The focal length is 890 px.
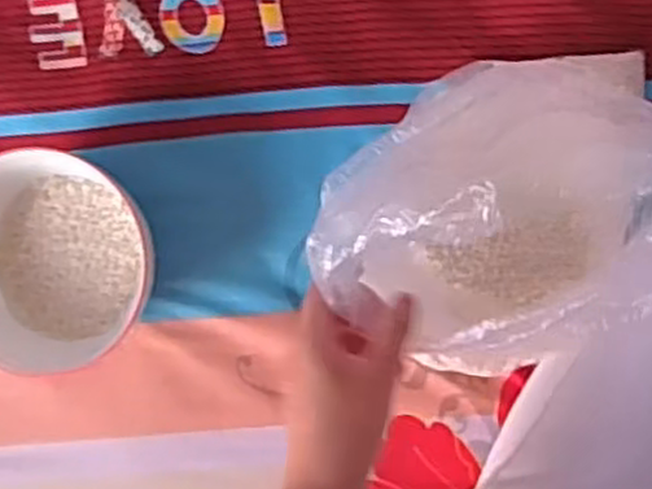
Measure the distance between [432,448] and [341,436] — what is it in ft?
0.549

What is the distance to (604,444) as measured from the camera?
459mm

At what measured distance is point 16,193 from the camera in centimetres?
60.9

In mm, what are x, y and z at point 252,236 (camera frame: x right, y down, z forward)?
(-48, -5, 602)

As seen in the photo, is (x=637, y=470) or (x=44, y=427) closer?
(x=637, y=470)

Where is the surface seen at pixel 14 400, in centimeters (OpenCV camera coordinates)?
(-21.4, 10.8, 65.2)

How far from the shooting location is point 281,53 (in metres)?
0.606

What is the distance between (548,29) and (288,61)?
17.6 cm

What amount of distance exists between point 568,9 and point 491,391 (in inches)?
10.21

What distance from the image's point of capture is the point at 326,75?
1.989 feet

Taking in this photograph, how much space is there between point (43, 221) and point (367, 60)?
23.8 centimetres

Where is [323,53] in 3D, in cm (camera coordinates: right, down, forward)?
(-0.1, -12.8, 60.3)

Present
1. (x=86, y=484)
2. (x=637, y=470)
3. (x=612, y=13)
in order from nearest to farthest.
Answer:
(x=637, y=470)
(x=612, y=13)
(x=86, y=484)

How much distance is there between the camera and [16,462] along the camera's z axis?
0.653 meters

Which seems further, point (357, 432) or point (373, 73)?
point (373, 73)

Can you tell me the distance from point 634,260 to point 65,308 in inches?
14.52

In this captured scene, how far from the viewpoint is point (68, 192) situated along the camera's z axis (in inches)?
24.05

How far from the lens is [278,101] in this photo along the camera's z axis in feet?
1.996

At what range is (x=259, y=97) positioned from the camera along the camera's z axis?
613mm

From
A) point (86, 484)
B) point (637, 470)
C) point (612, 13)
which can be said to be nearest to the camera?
point (637, 470)

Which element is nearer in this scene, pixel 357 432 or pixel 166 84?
pixel 357 432

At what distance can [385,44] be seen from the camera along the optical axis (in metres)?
0.596
